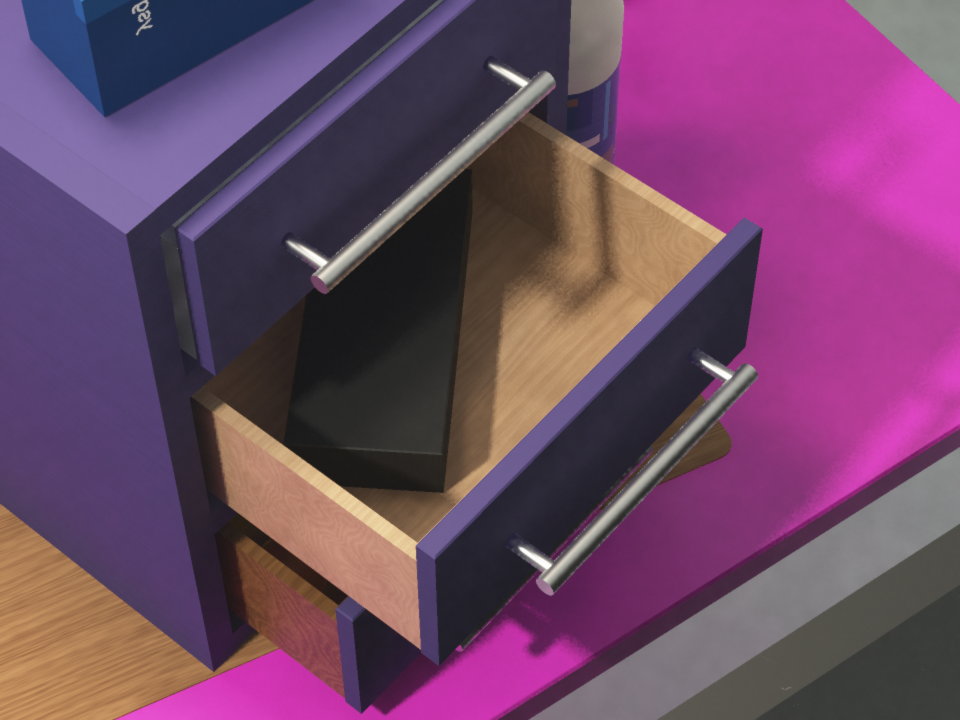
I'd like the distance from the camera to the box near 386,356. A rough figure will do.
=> Approx. 4 ft.
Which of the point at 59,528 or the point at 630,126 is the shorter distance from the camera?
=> The point at 59,528.
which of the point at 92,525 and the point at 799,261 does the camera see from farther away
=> The point at 799,261.
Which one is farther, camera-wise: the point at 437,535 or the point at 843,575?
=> The point at 843,575.
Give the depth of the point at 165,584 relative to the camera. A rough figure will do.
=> Approx. 4 ft.
